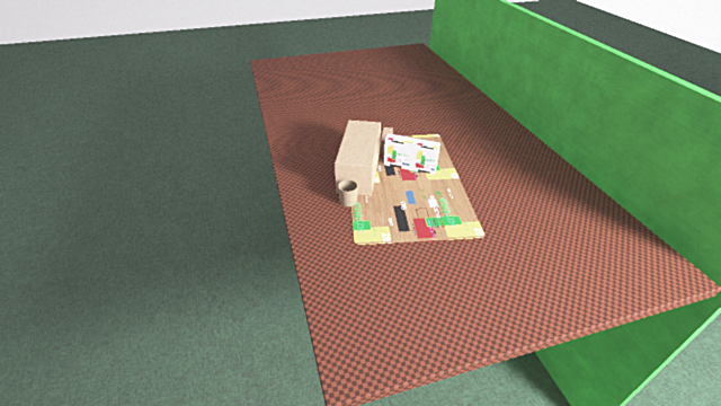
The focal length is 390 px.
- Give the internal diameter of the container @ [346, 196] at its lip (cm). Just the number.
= 5
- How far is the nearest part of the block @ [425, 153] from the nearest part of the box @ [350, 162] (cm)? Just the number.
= 2
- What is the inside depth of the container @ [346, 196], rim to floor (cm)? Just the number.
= 5
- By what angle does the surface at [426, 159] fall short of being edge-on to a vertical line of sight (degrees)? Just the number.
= 0
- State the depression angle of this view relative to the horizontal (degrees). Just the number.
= 41
